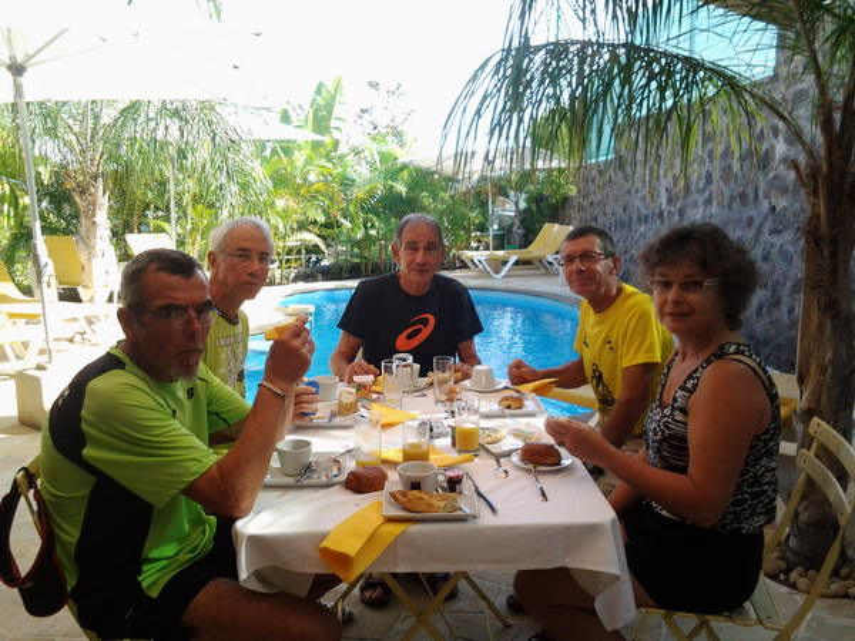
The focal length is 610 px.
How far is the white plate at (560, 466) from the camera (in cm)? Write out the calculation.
Edges: (510, 460), (575, 459)
True size ~ 19.2 cm
Size in the image = sqrt((575 - 510)**2 + (460 - 459)**2) = 65 px
Depth = focal length * true size / size in the image = 610 * 19.2 / 65 = 180.2 cm
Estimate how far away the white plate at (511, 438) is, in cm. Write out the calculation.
Edges: (483, 447), (543, 428)
True size ~ 21.0 cm
Size in the image = sqrt((543 - 483)**2 + (447 - 428)**2) = 63 px
Depth = focal length * true size / size in the image = 610 * 21.0 / 63 = 203.3 cm
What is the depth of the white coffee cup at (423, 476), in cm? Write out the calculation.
Edges: (398, 475), (443, 478)
True size ~ 12.4 cm
Size in the image = sqrt((443 - 398)**2 + (478 - 475)**2) = 45 px
Depth = focal length * true size / size in the image = 610 * 12.4 / 45 = 168.1 cm
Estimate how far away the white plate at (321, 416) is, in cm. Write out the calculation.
Edges: (293, 423), (354, 423)
True size ~ 22.5 cm
Size in the image = 354 - 293 = 61 px
Depth = focal length * true size / size in the image = 610 * 22.5 / 61 = 225.0 cm
